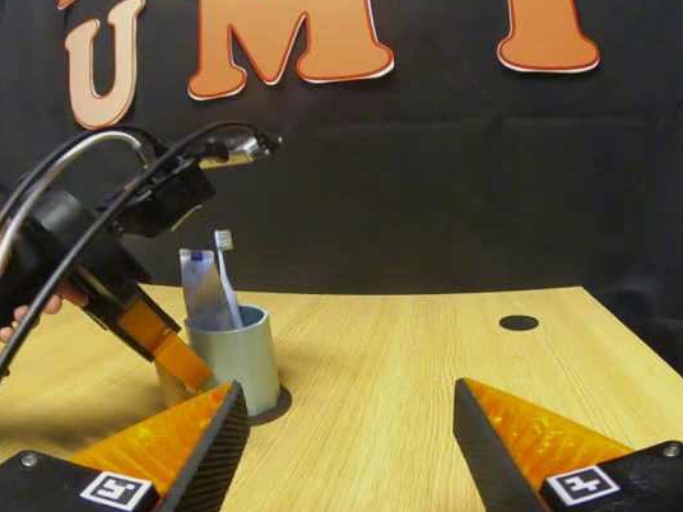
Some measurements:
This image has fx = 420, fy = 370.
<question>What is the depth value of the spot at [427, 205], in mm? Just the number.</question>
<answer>630</answer>
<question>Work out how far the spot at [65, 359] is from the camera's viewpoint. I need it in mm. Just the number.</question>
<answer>465</answer>
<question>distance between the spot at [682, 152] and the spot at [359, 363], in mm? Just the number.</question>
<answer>593</answer>
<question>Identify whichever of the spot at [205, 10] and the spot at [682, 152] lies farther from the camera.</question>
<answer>spot at [205, 10]</answer>
